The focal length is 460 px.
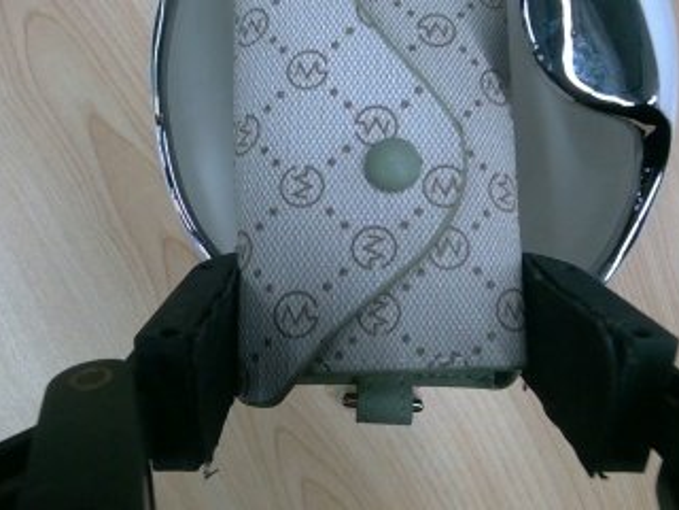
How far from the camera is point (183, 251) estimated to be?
194mm

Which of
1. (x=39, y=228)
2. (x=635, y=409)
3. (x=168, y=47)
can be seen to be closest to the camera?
(x=635, y=409)

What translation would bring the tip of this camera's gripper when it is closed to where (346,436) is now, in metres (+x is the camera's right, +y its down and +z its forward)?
(-0.006, 0.078, 0.101)

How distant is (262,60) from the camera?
87mm

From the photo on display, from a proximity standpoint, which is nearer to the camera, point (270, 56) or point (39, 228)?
point (270, 56)

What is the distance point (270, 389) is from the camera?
83 millimetres

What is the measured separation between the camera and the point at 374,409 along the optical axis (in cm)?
8.8

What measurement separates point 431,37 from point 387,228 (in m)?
0.038

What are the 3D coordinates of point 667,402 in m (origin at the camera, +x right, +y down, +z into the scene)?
(0.048, 0.021, 0.066)

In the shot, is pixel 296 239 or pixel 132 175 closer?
pixel 296 239

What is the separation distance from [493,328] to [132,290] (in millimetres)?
158

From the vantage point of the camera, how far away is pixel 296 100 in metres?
0.086

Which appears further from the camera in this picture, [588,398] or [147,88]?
[147,88]

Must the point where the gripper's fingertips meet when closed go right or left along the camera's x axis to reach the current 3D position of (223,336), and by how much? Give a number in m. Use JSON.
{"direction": "left", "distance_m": 0.029}

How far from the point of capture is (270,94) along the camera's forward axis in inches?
3.39

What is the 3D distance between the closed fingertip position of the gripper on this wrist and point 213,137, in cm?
6.0

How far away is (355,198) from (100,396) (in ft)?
0.166

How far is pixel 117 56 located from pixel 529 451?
0.851 ft

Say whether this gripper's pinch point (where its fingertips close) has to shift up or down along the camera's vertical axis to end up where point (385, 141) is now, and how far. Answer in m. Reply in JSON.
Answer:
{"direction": "up", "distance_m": 0.027}

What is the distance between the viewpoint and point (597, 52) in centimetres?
8.9

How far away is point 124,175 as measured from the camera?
7.38 inches

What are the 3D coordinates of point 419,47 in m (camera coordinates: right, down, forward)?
(0.015, -0.039, 0.087)

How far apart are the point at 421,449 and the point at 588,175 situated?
0.157m

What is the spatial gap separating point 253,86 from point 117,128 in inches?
4.88

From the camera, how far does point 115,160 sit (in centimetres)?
18.6

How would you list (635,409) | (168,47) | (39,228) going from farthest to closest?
1. (39,228)
2. (168,47)
3. (635,409)

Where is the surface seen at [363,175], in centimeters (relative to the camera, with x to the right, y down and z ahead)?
(0.4, -1.5, 8.4)
